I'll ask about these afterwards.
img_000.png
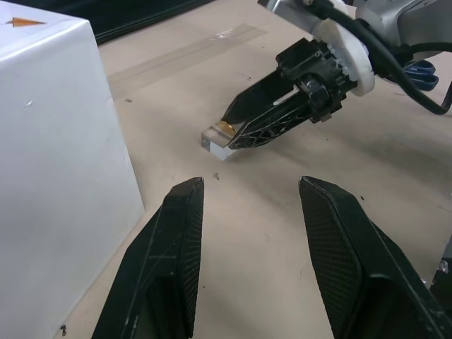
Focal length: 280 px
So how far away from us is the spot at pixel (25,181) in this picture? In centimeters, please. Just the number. 11.0
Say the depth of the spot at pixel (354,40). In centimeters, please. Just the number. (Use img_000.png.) 18.0
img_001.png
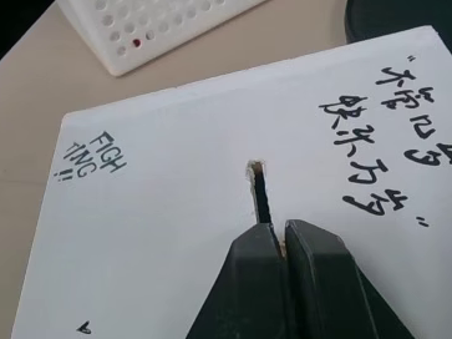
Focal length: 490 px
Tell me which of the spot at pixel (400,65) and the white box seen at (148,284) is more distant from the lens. spot at pixel (400,65)
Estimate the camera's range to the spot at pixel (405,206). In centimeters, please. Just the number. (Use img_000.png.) 23.0
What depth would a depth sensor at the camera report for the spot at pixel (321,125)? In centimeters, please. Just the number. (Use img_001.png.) 13.0
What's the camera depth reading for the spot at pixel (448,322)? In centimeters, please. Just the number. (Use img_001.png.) 9.2
